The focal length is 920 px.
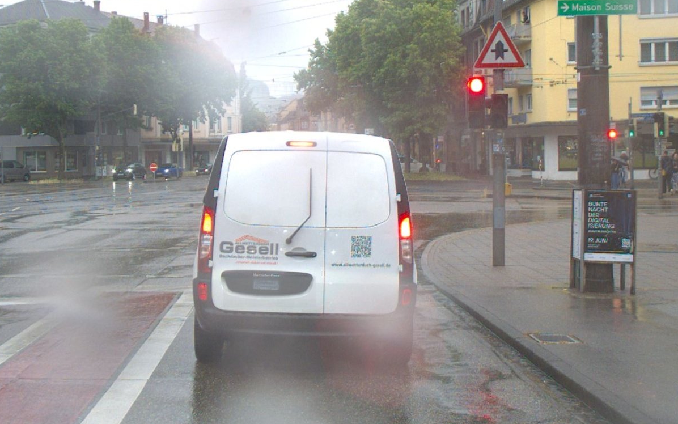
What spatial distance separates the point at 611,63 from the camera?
11.6 m

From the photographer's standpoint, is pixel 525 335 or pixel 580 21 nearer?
pixel 525 335

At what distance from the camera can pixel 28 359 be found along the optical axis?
7112mm

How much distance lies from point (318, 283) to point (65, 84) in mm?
73726

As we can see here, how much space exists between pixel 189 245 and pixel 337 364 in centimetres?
138

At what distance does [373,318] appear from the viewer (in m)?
6.83

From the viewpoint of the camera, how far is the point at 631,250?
1173 centimetres

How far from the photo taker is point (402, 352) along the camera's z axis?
6800 mm

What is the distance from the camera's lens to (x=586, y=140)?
11772mm

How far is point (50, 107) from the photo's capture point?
7787 cm

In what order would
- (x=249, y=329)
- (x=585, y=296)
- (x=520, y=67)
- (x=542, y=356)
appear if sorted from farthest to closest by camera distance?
(x=520, y=67)
(x=585, y=296)
(x=542, y=356)
(x=249, y=329)

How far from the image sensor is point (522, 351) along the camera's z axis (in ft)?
26.1

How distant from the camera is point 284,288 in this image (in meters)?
6.85

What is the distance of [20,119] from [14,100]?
196cm

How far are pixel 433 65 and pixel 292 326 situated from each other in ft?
186

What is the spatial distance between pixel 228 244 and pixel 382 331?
51.1 inches

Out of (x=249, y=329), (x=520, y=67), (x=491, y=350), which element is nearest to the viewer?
(x=249, y=329)

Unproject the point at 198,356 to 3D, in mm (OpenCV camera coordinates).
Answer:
(-1030, 1009, 6759)

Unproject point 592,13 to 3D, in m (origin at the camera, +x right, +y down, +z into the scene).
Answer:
(3.16, -2.35, 11.38)

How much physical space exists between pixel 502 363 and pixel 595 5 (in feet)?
20.1

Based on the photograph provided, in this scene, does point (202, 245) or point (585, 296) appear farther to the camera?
point (585, 296)

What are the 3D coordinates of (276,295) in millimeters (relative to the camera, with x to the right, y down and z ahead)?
(-466, 583, 6794)

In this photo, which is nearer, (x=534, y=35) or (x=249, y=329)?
(x=249, y=329)
